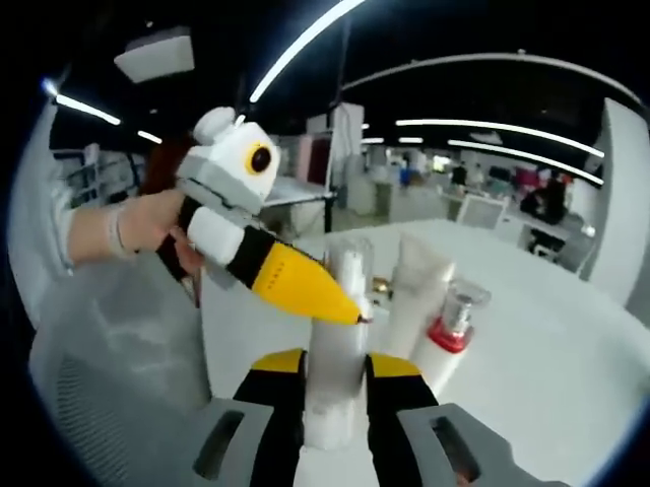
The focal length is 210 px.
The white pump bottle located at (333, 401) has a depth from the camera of 9 cm.
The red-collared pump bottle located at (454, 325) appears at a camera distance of 15 cm.
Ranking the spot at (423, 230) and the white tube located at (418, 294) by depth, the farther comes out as the spot at (423, 230).
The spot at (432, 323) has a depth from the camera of 17 cm.
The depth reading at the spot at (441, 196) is 247 cm.
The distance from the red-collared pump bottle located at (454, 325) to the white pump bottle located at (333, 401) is 11 cm.
